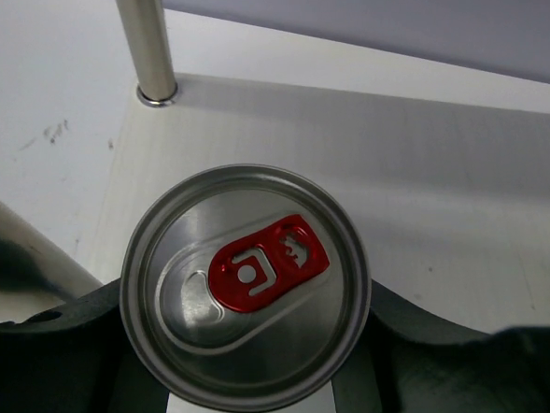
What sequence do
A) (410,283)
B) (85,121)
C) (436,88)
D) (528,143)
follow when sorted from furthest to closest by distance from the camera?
(436,88), (85,121), (528,143), (410,283)

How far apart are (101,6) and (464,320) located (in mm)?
423

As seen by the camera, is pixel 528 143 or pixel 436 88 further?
pixel 436 88

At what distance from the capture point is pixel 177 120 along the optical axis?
242mm

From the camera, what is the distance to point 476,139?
270mm

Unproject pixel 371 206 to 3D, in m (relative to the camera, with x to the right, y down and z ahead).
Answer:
(0.061, 0.000, 0.234)

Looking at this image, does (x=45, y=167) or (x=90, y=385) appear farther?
(x=45, y=167)

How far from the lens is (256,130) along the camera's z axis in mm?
248

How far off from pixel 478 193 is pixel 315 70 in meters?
0.198

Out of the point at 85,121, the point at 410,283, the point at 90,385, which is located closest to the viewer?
the point at 90,385

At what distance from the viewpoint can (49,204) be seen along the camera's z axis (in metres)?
0.272

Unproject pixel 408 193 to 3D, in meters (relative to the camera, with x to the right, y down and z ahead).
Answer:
(0.088, -0.008, 0.242)

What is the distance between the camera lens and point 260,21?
1.242 ft

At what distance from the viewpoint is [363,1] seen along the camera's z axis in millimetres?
345

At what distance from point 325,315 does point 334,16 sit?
0.360m

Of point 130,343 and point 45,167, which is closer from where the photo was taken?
point 130,343

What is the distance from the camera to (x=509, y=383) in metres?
0.037

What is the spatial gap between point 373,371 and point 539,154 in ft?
0.905

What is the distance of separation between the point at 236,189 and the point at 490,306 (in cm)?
20.0

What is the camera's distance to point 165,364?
7.2 cm

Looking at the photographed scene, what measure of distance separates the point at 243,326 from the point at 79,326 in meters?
0.031

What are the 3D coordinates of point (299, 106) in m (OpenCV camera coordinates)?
(0.017, -0.071, 0.261)

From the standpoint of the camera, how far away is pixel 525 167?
265mm
